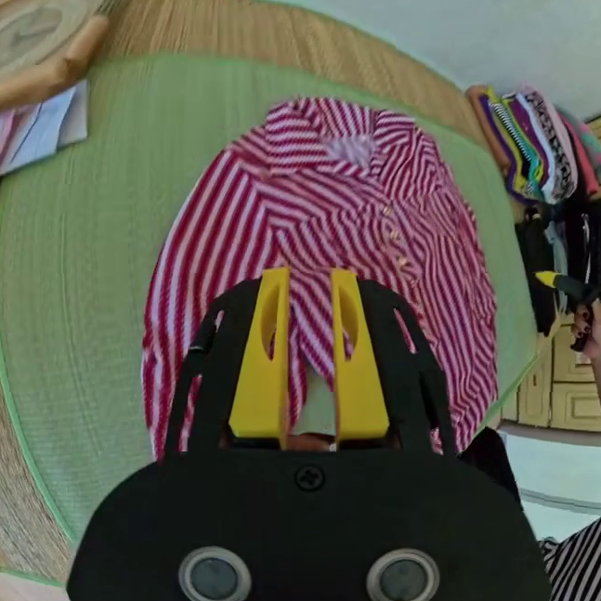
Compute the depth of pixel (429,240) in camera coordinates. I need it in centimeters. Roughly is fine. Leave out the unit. 42
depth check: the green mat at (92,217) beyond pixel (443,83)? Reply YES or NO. NO
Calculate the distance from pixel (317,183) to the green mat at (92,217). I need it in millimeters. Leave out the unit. 278
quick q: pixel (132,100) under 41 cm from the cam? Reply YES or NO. YES
